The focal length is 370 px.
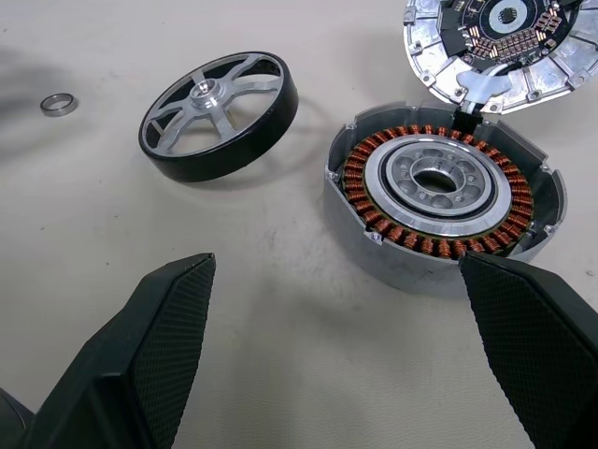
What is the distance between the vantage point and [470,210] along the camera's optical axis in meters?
0.14

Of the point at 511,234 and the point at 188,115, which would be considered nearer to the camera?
the point at 511,234

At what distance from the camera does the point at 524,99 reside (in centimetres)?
15.9

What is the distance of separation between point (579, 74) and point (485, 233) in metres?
0.08

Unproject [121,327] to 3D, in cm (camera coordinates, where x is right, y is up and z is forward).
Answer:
(-2.9, -1.8, 6.3)

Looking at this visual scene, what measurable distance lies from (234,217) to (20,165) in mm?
140

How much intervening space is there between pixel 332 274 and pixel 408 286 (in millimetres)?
33

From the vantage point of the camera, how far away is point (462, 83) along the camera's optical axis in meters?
0.17

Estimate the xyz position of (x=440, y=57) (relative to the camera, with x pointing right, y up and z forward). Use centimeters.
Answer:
(7.2, 8.1, 17.5)

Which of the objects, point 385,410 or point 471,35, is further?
point 471,35

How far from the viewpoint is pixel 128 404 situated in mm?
56

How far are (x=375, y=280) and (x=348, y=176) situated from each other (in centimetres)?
4.6

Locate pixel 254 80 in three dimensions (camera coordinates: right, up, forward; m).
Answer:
(-0.020, 0.077, 0.196)

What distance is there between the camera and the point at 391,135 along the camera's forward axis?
17.0 centimetres

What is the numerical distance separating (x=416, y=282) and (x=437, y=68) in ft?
0.35

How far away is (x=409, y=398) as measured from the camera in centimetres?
12.6

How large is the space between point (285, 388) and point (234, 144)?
10.1cm

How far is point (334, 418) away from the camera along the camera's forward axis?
12.4 centimetres

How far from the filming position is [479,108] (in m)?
0.17

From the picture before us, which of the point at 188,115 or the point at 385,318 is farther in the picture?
the point at 188,115

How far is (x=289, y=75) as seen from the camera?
176 millimetres
